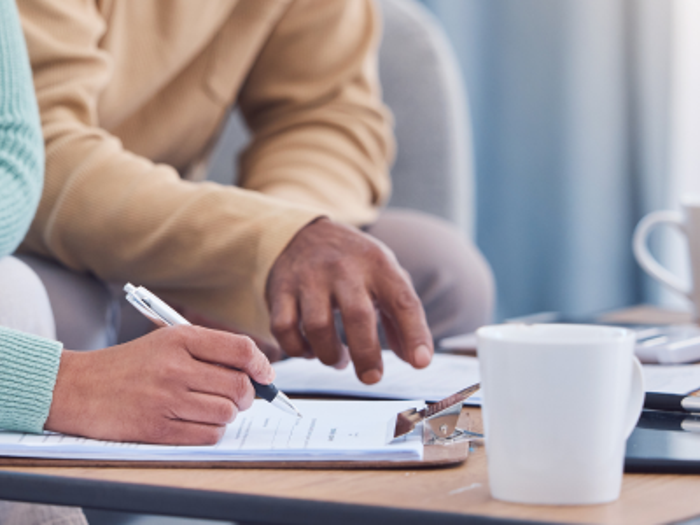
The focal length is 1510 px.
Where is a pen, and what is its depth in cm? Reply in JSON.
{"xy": [177, 319], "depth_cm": 92.8}
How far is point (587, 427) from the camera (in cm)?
74.3
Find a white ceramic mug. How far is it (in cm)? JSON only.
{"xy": [559, 410], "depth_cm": 74.1}
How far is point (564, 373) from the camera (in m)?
0.73
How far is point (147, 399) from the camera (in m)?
0.88
